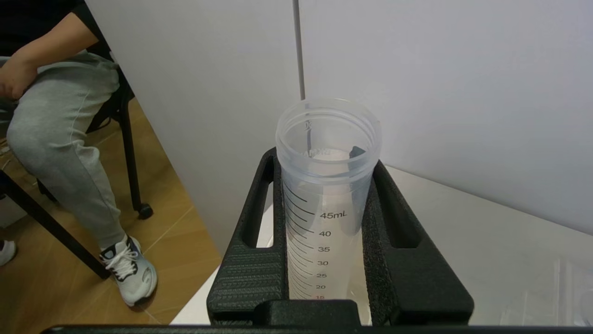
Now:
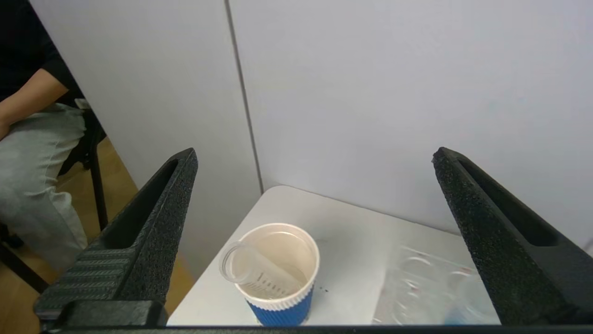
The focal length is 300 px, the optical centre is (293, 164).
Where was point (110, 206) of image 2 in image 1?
[142, 167]
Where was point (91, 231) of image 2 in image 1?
[120, 190]
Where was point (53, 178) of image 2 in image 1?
[82, 132]
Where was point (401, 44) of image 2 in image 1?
out of view
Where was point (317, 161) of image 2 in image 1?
[394, 115]
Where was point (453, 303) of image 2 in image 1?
out of view
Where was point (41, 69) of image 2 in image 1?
[71, 13]
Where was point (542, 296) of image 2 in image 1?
on the gripper
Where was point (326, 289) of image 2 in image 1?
hidden
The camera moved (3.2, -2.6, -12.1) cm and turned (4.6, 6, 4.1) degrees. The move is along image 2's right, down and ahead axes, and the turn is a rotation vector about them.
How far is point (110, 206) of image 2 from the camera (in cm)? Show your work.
Same point in image 1: (142, 167)
Lens distortion: small
Corrected for the turn = (142, 167) rotated by (-4.6, -6, -4.1) degrees = (101, 205)
Parallax in x = 101 − 110 = -9 px, too small to triangulate
Depth by eye ≈ 161.1 cm
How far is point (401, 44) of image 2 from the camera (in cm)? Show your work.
Same point in image 1: out of view, so can't triangulate
Depth by eye ≈ 28.2 cm
